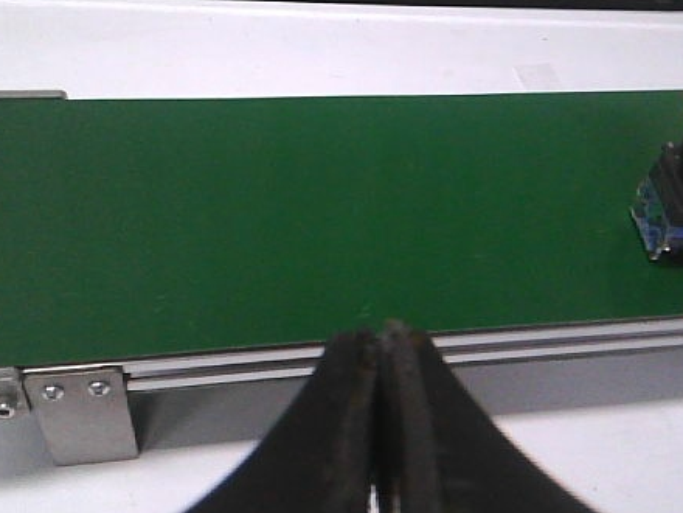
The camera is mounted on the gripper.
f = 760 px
Q1. Could you estimate how far pixel [666, 490] is from the camera?
(a) 346 mm
(b) 209 mm
(c) 573 mm
(d) 126 mm
A1. a

Q2. How far away does pixel [426, 47] sit from the point where this was shot?
(a) 550 mm
(b) 269 mm
A2. a

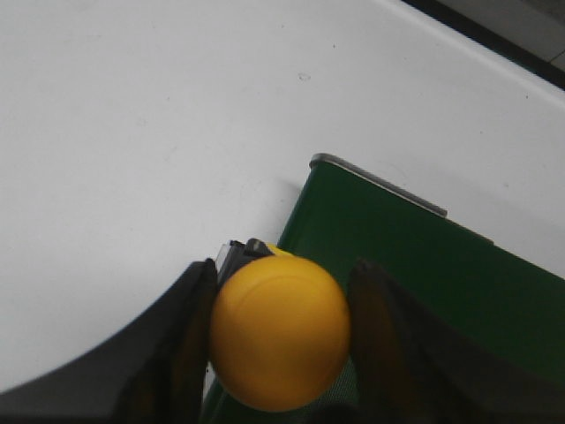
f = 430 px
Q3. Could you estimate how far pixel [291, 71] is from the camera?
(a) 619 mm
(b) 1129 mm
(c) 186 mm
(d) 339 mm
A3. d

Q4. How far away does pixel [316, 319] sit from the point where this was shot?
(a) 15 mm
(b) 57 mm
(c) 29 mm
(d) 113 mm
A4. d

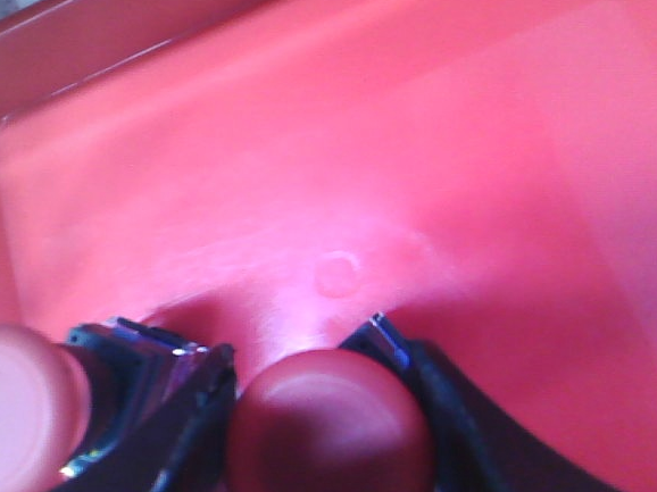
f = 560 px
Q5. Could you estimate how far pixel [325, 135] is from the camera?
(a) 369 mm
(b) 197 mm
A5. b

Q6. How far away does pixel [573, 452] sit from the point where this was shot?
(a) 280 mm
(b) 100 mm
(c) 60 mm
(d) 168 mm
A6. d

